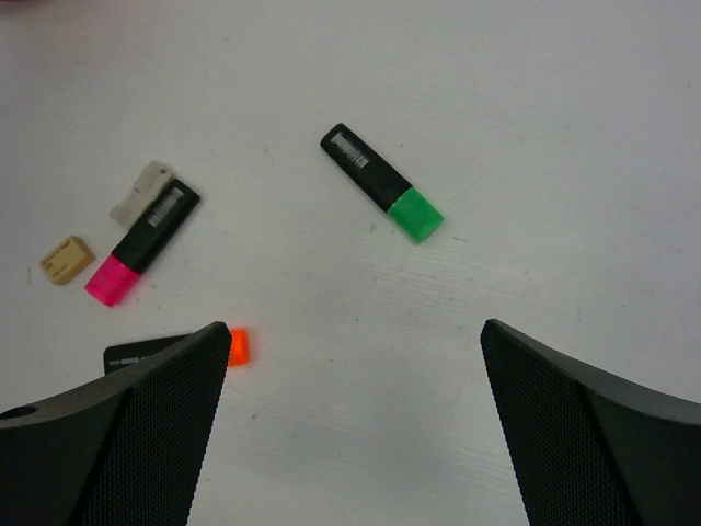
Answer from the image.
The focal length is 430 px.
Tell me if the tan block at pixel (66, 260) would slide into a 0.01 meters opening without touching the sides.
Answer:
No.
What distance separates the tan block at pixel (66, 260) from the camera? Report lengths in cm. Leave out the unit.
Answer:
31.7
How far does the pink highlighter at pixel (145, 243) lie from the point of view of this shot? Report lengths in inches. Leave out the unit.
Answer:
12.3
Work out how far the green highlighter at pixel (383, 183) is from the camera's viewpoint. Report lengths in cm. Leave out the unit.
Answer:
30.2
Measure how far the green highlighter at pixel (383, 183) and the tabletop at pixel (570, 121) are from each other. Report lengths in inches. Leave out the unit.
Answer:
5.7
